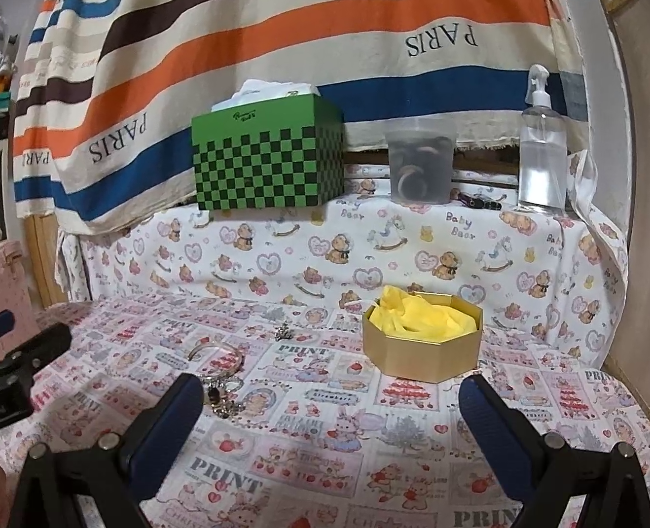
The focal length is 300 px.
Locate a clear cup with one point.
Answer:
(418, 162)

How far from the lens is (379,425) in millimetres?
200

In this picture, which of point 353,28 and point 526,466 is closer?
point 526,466

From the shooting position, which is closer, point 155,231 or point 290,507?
point 290,507

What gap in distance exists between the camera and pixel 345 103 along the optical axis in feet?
1.325

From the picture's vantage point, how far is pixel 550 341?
0.294 metres

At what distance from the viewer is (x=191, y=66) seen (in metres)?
0.356

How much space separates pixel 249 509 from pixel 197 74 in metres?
0.520

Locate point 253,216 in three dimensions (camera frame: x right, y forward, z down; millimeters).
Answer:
(-94, 391, -64)

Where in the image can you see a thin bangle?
(216, 350)

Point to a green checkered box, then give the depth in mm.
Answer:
(268, 152), 334 mm

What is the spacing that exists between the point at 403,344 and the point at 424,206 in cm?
16.8

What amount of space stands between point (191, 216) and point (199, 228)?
25 millimetres

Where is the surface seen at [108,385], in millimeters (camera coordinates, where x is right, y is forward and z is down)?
(-225, 233, 119)

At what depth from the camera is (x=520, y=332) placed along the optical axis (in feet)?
1.059

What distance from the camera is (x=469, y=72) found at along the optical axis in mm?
311

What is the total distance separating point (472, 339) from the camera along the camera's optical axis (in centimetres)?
24.0

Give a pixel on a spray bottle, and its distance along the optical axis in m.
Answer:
(541,148), 0.302 m

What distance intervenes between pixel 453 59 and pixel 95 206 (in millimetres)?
613

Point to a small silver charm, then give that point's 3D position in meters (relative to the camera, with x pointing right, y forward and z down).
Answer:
[284, 333], at (-0.047, 0.341, 0.079)

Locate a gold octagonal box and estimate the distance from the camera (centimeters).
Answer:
(420,354), 24.0 centimeters

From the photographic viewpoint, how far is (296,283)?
40.2cm

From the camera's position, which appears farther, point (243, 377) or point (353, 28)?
point (353, 28)
